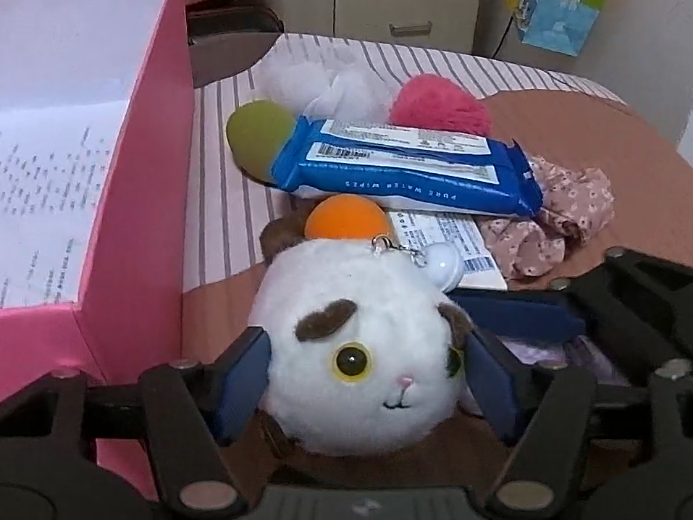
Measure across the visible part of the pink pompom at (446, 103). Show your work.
True size ≈ 5.6 cm
Edges: (396, 97), (485, 108)
Apparent size = sqrt((485 - 396)^2 + (108 - 97)^2) = 90 px
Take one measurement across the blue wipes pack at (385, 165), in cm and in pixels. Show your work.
True size ≈ 12.7 cm
Edges: (277, 153), (537, 182)
Apparent size = sqrt((537 - 277)^2 + (182 - 153)^2) = 262 px
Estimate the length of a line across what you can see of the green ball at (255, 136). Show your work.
True size ≈ 4.3 cm
Edges: (241, 171), (270, 100)
Apparent size = sqrt((270 - 241)^2 + (171 - 100)^2) = 77 px
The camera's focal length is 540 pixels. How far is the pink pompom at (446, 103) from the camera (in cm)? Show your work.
Depth = focal length * true size / apparent size = 540 * 5.6 / 90 = 33.6 cm
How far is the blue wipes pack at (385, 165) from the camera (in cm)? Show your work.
Depth = focal length * true size / apparent size = 540 * 12.7 / 262 = 26.2 cm
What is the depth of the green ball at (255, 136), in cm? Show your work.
Depth = focal length * true size / apparent size = 540 * 4.3 / 77 = 30.2 cm
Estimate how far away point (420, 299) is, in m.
0.151
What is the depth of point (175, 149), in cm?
25.4
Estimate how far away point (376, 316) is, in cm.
14.6
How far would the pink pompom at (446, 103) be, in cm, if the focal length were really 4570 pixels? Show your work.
Depth = focal length * true size / apparent size = 4570 * 5.6 / 90 = 284.4 cm
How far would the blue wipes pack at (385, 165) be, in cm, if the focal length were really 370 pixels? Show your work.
Depth = focal length * true size / apparent size = 370 * 12.7 / 262 = 17.9 cm
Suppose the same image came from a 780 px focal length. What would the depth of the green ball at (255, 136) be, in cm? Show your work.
Depth = focal length * true size / apparent size = 780 * 4.3 / 77 = 43.6 cm
